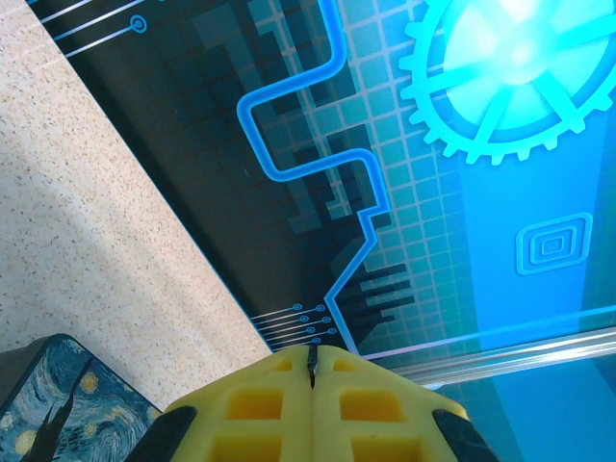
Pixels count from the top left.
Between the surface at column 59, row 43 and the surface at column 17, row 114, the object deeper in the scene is the surface at column 59, row 43.
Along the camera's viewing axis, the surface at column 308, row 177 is five hundred thirty-four millimetres out.
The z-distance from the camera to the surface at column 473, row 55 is four hundred thirty-six millimetres.
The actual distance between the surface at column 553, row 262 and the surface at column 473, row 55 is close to four hundred two millimetres.
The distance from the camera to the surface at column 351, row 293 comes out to six hundred eighty-four millimetres.
